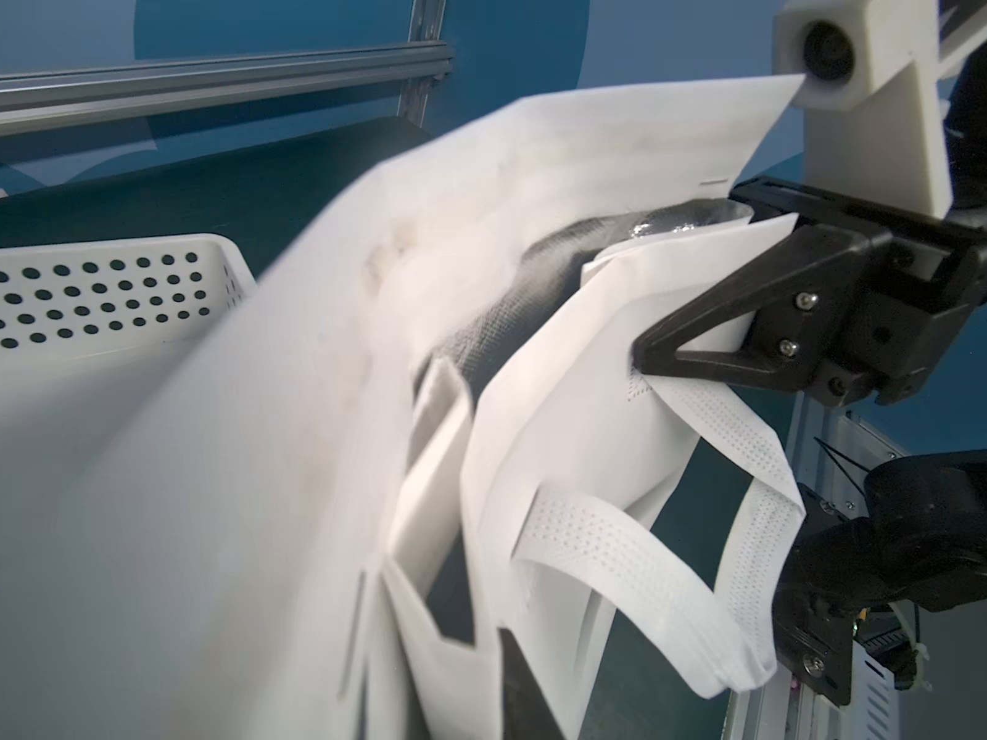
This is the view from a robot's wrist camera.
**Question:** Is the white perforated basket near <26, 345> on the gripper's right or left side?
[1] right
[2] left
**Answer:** 2

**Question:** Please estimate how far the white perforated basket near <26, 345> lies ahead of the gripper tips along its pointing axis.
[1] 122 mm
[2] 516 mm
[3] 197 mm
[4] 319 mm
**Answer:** 3

